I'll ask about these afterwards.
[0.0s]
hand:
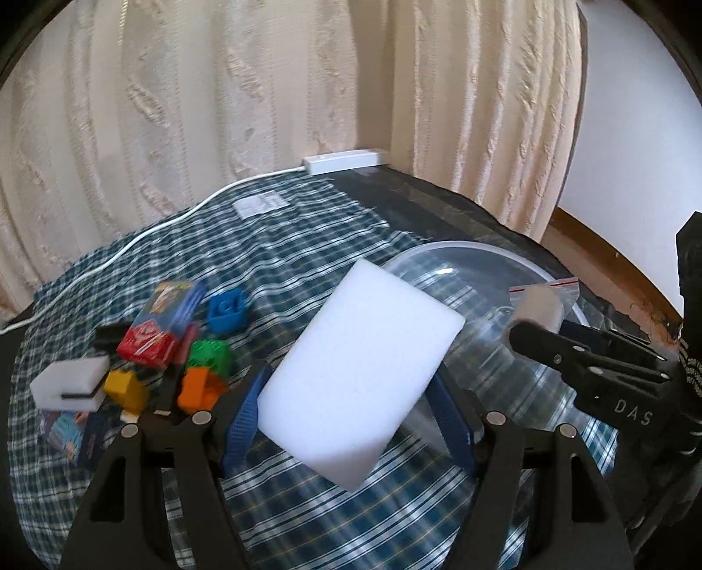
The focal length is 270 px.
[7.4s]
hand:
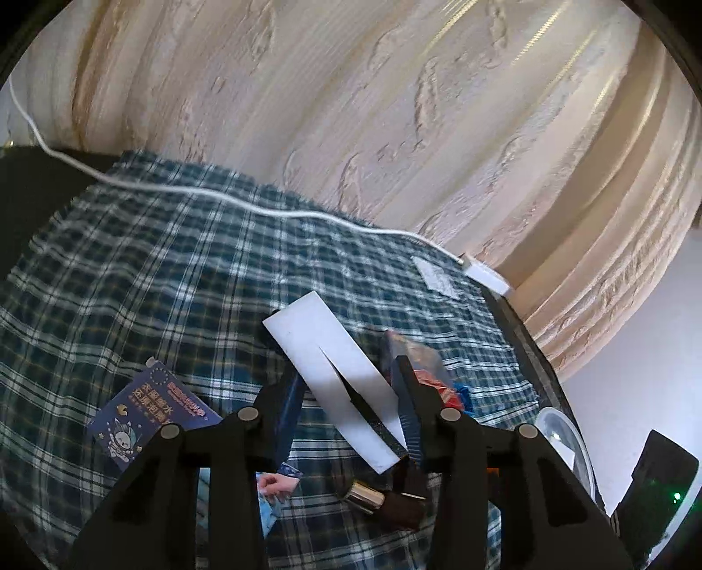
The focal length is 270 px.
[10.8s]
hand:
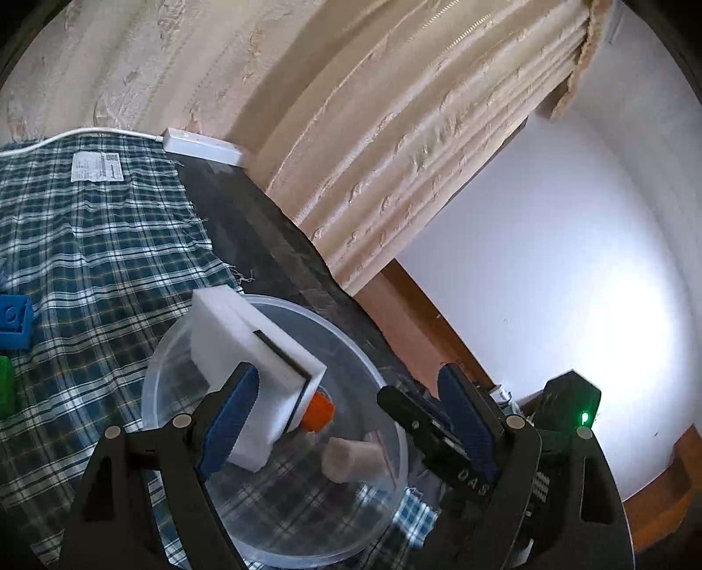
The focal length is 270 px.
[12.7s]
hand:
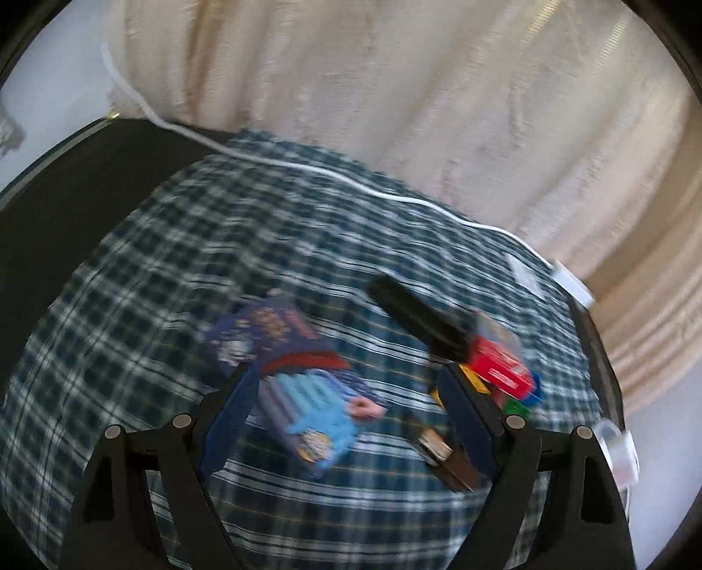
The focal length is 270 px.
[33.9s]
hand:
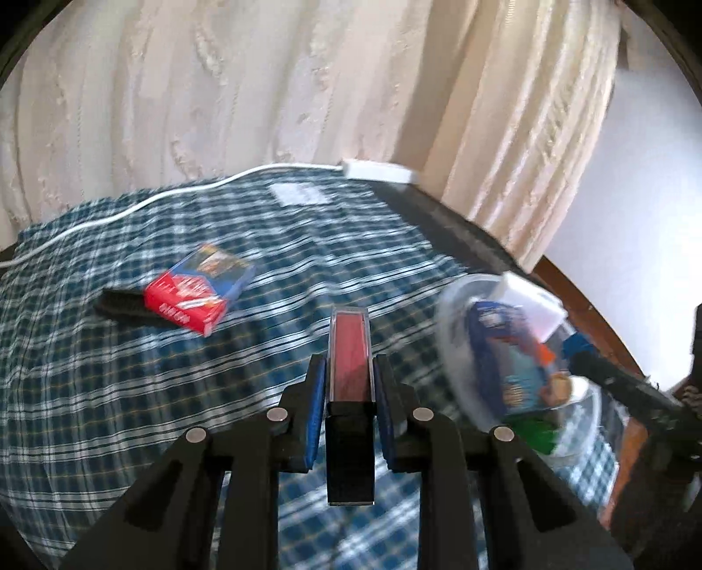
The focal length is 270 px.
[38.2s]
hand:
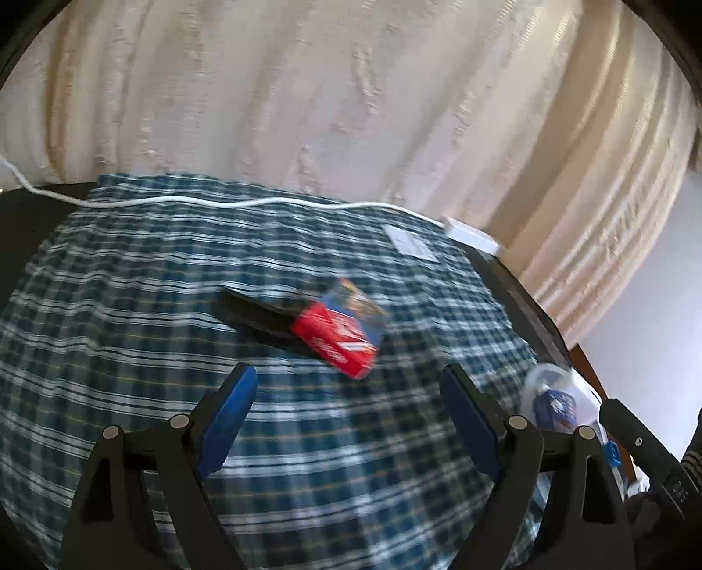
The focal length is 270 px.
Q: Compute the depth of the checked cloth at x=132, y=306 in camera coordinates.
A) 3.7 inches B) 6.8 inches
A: B) 6.8 inches
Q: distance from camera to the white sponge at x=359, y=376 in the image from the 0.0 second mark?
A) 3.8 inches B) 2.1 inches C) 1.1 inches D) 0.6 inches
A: A) 3.8 inches
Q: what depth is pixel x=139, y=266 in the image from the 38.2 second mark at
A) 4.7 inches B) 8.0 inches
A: B) 8.0 inches
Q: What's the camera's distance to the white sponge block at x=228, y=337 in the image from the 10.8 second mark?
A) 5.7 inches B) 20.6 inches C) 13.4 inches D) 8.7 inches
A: A) 5.7 inches
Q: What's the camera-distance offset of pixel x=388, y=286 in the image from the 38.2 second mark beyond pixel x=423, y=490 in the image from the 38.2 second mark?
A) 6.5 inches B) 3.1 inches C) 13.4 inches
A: A) 6.5 inches
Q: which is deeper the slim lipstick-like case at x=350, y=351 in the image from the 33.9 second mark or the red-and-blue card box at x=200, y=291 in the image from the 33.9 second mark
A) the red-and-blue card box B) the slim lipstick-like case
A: A) the red-and-blue card box
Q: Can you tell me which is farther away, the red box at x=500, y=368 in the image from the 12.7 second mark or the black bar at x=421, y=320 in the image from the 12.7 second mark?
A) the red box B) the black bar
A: B) the black bar
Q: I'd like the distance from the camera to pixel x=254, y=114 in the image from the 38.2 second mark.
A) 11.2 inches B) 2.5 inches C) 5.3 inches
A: A) 11.2 inches
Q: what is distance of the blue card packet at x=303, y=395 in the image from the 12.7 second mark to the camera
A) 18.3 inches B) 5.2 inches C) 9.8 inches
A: B) 5.2 inches
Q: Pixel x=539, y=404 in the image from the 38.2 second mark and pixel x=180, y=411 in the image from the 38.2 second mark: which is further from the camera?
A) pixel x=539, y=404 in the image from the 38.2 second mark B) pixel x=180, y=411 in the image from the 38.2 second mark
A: A) pixel x=539, y=404 in the image from the 38.2 second mark
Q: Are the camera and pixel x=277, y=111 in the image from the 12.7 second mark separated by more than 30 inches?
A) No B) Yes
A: A) No
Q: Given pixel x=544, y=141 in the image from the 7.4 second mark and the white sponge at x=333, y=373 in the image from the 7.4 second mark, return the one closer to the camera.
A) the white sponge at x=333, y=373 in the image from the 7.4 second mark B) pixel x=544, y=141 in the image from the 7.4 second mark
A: A) the white sponge at x=333, y=373 in the image from the 7.4 second mark
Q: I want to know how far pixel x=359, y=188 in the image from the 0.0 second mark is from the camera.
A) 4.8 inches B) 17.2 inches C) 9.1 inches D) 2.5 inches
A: B) 17.2 inches
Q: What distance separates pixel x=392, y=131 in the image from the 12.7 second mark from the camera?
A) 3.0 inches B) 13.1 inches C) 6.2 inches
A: B) 13.1 inches
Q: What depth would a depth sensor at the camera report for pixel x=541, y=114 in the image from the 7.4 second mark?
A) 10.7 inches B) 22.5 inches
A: A) 10.7 inches
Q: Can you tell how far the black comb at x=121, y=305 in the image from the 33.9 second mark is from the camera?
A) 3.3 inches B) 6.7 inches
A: B) 6.7 inches
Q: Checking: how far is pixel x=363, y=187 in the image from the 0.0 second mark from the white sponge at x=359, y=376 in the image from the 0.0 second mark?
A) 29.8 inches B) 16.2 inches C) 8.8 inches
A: B) 16.2 inches
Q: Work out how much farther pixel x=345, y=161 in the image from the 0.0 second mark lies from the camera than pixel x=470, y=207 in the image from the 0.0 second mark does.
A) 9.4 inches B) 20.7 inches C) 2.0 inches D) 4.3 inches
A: D) 4.3 inches
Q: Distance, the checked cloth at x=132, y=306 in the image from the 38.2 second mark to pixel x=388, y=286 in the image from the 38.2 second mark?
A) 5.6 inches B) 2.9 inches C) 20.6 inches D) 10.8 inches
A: D) 10.8 inches
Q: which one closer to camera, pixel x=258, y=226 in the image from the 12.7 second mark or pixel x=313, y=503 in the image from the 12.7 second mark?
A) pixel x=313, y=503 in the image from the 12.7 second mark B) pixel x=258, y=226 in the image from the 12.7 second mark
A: A) pixel x=313, y=503 in the image from the 12.7 second mark
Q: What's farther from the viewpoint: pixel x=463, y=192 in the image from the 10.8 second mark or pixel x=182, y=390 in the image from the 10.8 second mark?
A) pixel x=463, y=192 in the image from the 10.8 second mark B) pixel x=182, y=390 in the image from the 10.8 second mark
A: A) pixel x=463, y=192 in the image from the 10.8 second mark
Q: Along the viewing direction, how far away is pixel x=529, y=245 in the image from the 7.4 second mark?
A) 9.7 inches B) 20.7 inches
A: B) 20.7 inches
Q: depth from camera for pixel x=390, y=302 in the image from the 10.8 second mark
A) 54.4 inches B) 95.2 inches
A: B) 95.2 inches
